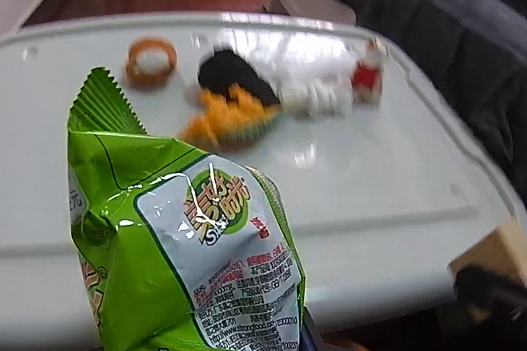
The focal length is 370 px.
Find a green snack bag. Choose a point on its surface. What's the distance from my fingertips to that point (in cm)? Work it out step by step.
Where the fingertips would meet: at (219, 325), depth ~ 13.1 cm
Green snack bag: at (182, 239), depth ~ 8.0 cm
Forward = object depth - fingertip depth = 8.0 - 13.1 = -5.1 cm
Right of the fingertips ~ -0.8 cm
Down from the fingertips ~ -3.3 cm
Total distance = sqrt(forward**2 + right**2 + down**2) = sqrt((-5.1)**2 + (-0.8)**2 + (-3.3)**2) = 6.1 cm
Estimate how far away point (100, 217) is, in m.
0.077
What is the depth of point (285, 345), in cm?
9.3
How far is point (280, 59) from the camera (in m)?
0.432
